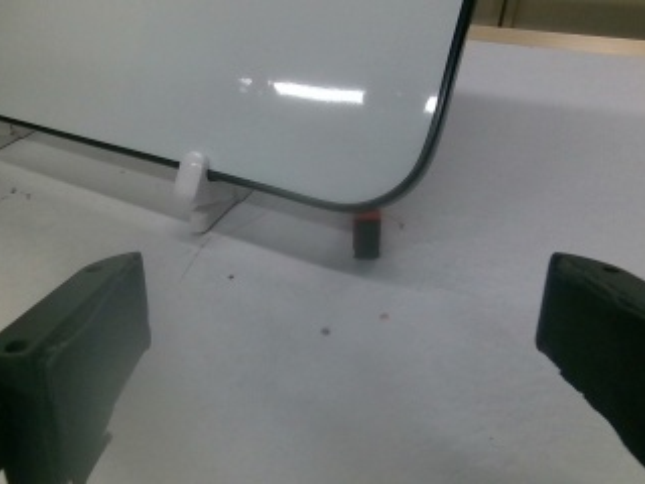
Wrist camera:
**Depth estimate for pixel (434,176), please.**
It's 22.5 centimeters away.

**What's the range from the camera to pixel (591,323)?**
Somewhere near 8.3 centimeters.

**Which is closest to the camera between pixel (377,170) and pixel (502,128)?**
The nearer one is pixel (377,170).

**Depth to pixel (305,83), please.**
Pixel (305,83) sits about 16.8 centimeters away.

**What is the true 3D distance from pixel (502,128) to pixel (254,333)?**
Close to 19.3 centimeters.

